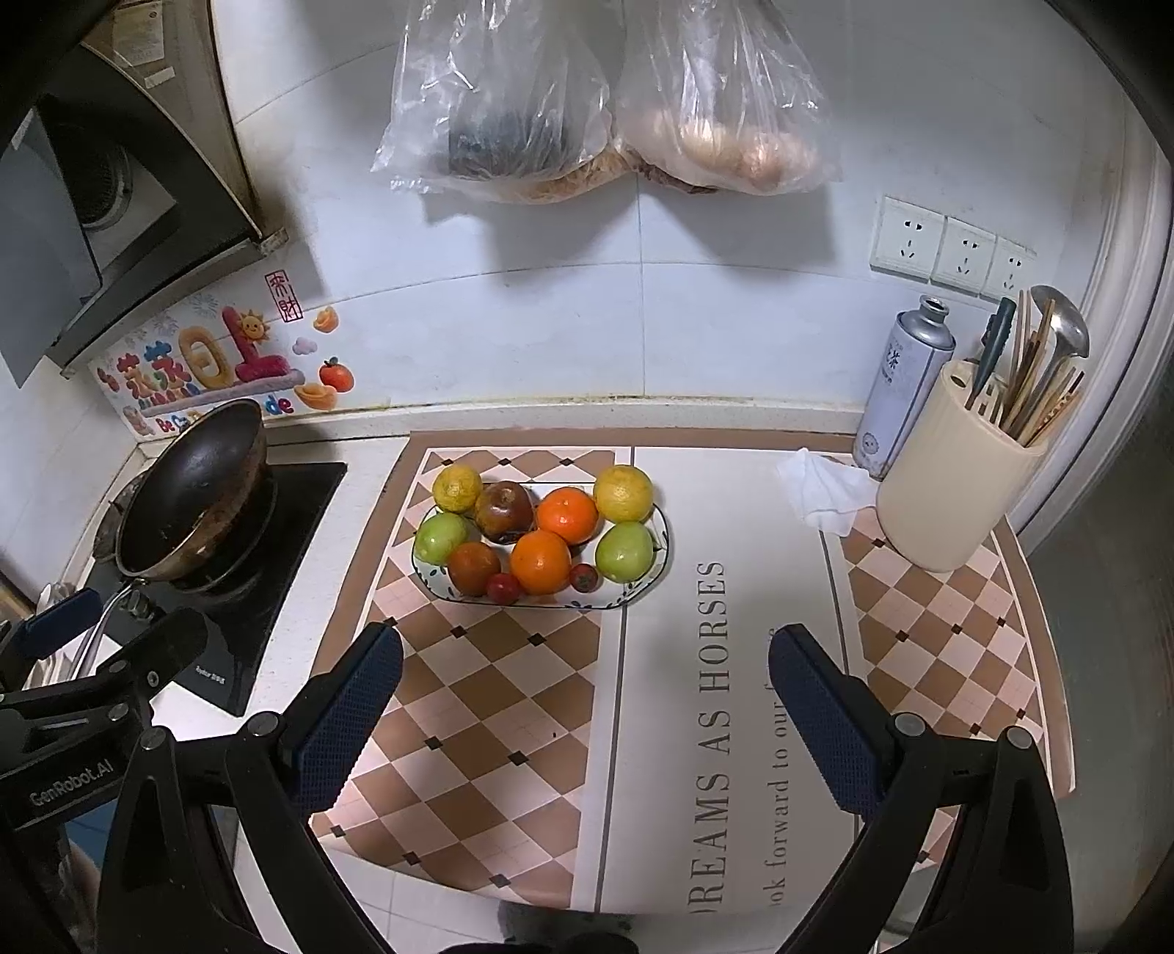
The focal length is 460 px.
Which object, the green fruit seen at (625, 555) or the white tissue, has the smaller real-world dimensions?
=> the green fruit
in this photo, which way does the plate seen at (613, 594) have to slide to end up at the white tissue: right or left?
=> right
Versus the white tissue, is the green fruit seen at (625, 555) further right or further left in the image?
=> left
